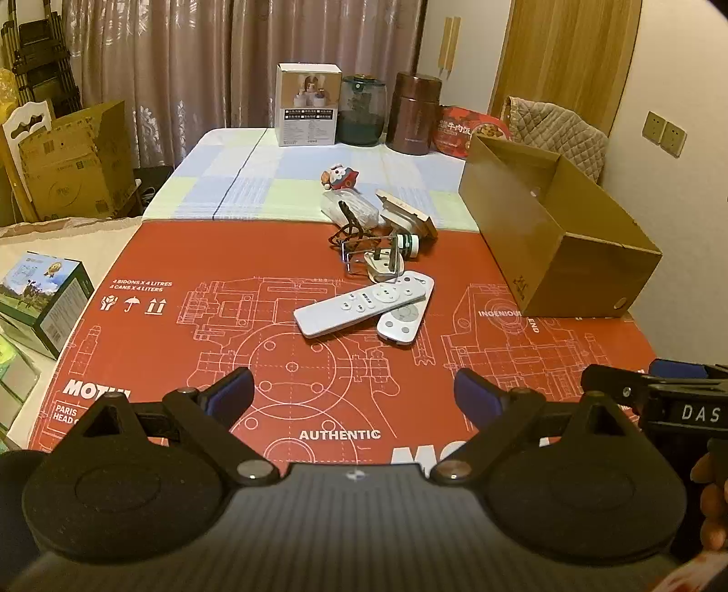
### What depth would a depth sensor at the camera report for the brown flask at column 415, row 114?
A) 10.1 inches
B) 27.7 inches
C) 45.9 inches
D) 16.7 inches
B

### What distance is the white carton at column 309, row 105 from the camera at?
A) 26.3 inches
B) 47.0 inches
A

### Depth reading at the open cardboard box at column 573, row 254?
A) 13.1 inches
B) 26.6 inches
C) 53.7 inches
A

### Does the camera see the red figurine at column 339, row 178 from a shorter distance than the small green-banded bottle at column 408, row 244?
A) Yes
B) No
B

